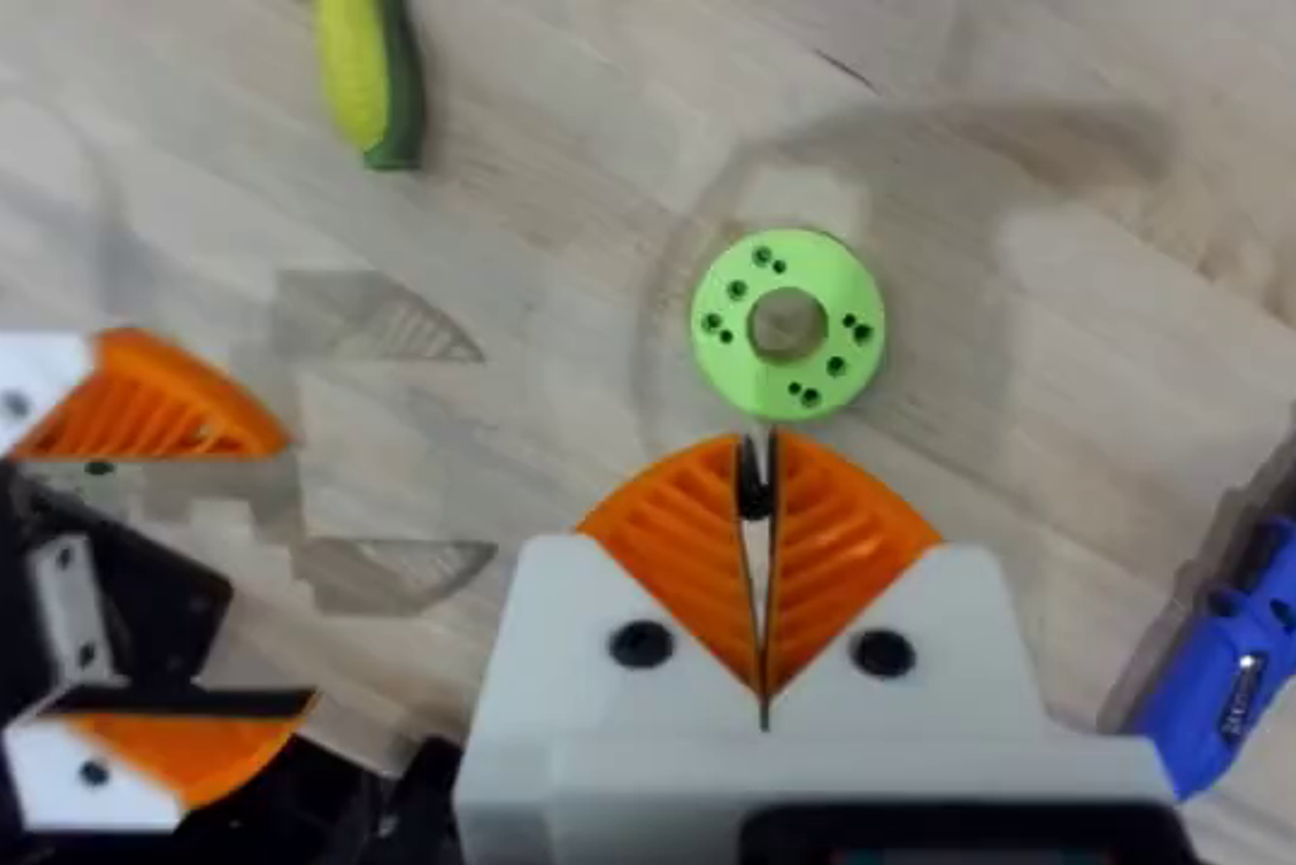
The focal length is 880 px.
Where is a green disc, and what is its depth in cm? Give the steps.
Position in the image: (791, 381)
Edges: (719, 256), (857, 394)
Apparent span = sqrt((857 - 719)^2 + (394 - 256)^2) = 195 px
Real span ≈ 9.1 cm
Distance = focal length * real span / apparent span = 880 * 9.1 / 195 = 41.1 cm
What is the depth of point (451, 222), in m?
0.423
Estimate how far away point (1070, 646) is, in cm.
46.4
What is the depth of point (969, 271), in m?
0.420
